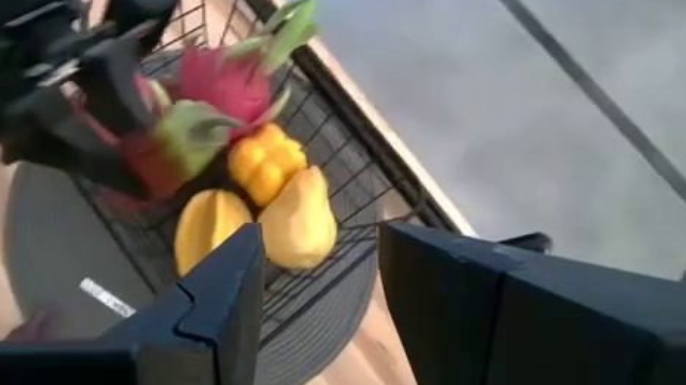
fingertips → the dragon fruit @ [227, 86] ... 323 millimetres
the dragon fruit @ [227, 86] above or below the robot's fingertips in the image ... above
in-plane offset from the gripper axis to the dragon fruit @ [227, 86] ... left 56 millimetres; down 31 millimetres
